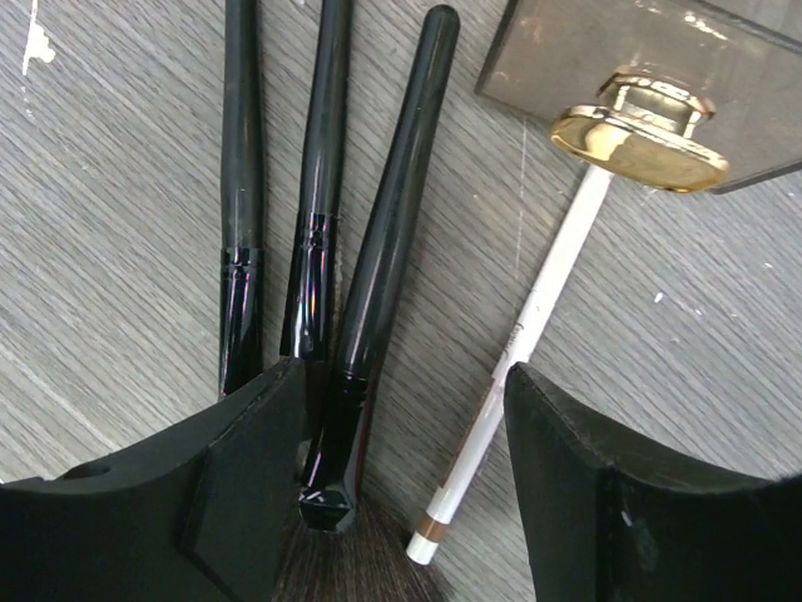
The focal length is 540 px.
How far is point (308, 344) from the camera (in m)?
0.153
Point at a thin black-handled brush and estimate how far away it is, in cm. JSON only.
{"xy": [243, 157], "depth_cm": 15.1}
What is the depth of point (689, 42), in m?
0.102
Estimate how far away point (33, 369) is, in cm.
15.5
